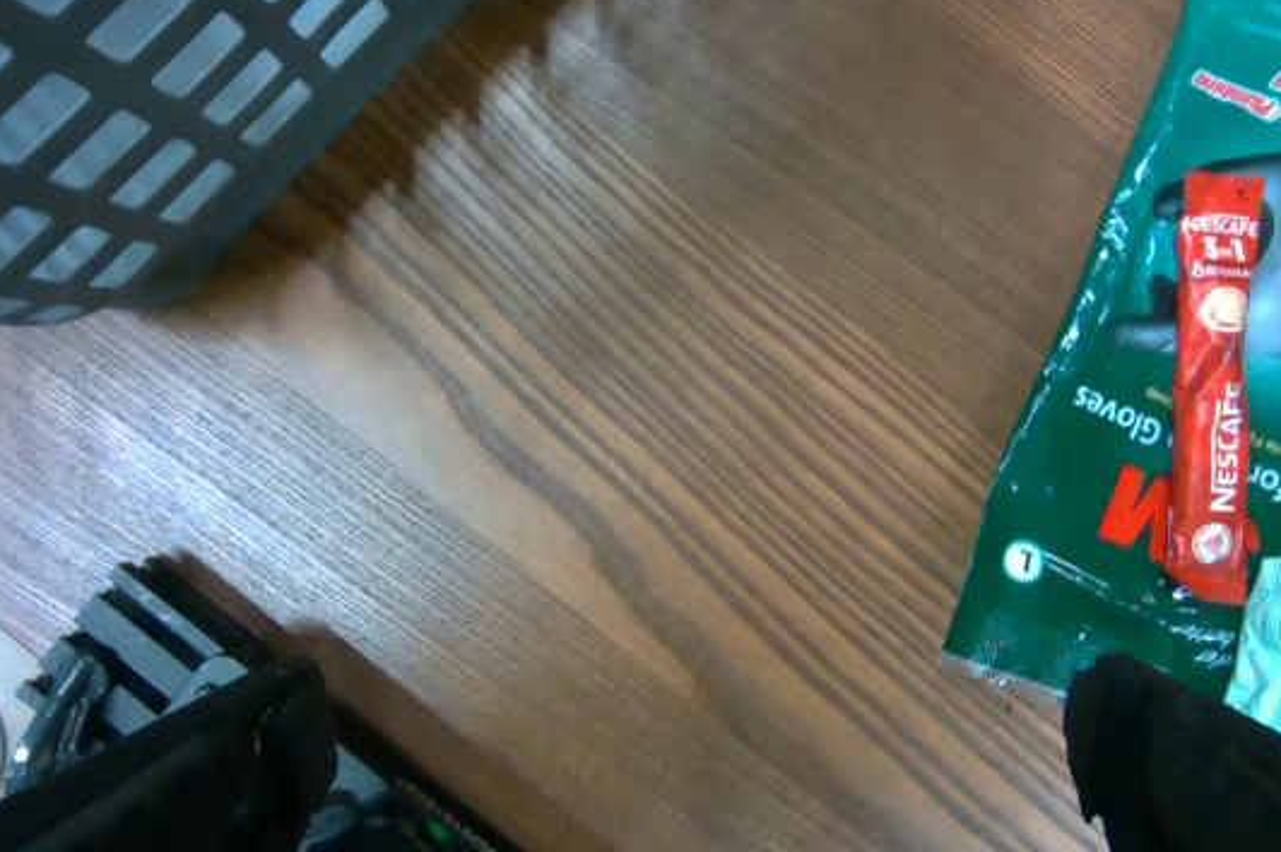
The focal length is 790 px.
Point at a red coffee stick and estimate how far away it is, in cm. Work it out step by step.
Location: (1222, 225)
Opposite edges: (1205, 599), (1223, 176)
Size in the image = √((1223 - 1205)² + (599 - 176)²) = 423 px
Actual size ≈ 15.4 cm
Depth = focal length × actual size / size in the image = 790 × 15.4 / 423 = 28.8 cm
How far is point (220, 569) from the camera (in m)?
0.297
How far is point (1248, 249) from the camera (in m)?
0.282
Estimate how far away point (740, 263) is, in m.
0.302
